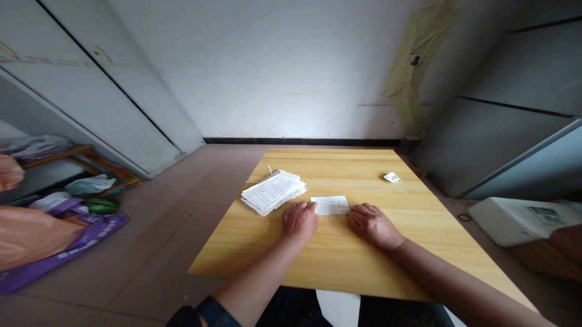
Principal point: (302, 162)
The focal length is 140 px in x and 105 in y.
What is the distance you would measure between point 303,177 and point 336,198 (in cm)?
15.1

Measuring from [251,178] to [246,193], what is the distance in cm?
10.9

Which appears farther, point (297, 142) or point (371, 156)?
point (297, 142)

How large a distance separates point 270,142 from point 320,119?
0.73 m

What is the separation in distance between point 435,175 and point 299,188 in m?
1.17

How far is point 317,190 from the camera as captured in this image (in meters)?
0.46

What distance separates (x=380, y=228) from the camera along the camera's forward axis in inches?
11.59

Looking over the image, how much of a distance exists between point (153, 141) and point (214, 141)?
0.69 meters

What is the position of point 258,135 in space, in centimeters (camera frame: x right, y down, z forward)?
(-53.2, -42.7, 173.3)

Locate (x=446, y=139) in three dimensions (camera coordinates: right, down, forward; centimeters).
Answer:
(104.3, -21.1, 103.1)

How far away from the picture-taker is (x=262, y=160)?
2.089ft

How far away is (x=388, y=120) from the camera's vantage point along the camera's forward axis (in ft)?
4.75

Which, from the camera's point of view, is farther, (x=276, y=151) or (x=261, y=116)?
(x=261, y=116)

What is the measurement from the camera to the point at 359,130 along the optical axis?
60.78 inches

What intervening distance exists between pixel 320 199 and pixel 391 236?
19.5cm

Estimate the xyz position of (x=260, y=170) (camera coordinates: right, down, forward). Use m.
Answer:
(-0.163, 0.046, 0.569)

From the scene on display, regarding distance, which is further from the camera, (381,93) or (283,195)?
(381,93)

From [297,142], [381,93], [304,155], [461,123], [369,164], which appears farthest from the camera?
[297,142]

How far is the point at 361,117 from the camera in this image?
1448mm

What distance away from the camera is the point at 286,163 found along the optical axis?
1.991 feet

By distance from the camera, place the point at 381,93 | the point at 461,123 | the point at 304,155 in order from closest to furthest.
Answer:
the point at 304,155, the point at 461,123, the point at 381,93

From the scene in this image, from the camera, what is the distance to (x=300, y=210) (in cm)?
34.1

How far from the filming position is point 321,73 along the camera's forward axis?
123.1 centimetres
